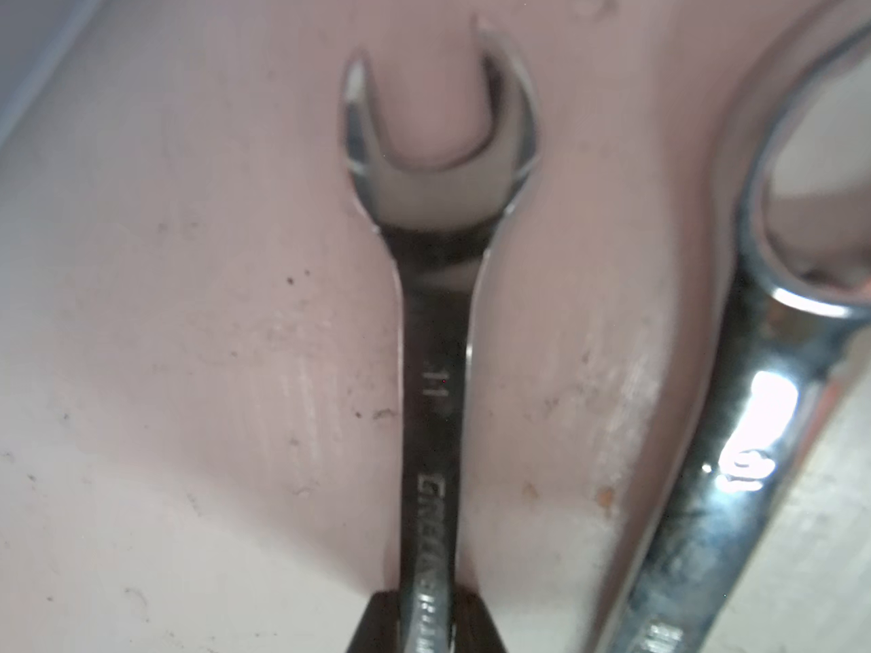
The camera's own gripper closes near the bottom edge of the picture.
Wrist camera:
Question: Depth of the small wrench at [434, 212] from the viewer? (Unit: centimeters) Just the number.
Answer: 5.9

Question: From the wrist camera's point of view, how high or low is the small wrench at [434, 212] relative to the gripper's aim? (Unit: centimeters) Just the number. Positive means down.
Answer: -7.8

